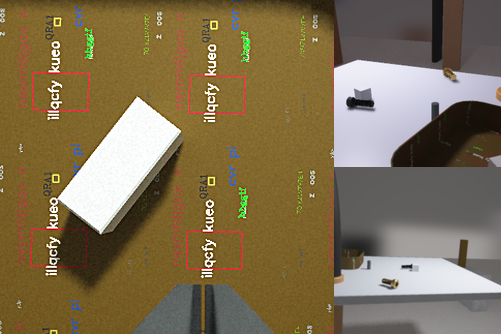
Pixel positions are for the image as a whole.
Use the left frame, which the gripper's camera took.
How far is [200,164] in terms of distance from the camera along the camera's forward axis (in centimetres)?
27.7

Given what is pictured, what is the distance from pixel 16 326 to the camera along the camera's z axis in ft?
0.912

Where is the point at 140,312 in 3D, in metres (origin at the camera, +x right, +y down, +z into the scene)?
(-0.015, 0.078, 0.273)

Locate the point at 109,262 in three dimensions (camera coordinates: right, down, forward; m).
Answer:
(-0.031, 0.052, 0.277)

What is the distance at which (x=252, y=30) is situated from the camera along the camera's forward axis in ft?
0.920

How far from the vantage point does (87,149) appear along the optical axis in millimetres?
282

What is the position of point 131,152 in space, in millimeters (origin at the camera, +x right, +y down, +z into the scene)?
(-16, -7, 247)

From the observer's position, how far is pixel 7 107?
28.7cm

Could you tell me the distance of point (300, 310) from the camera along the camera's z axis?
0.875 feet

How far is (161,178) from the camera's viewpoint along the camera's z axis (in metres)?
0.278

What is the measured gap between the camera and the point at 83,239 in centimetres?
27.9

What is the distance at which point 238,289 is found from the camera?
27.0 centimetres

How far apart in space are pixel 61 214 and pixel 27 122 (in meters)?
0.052
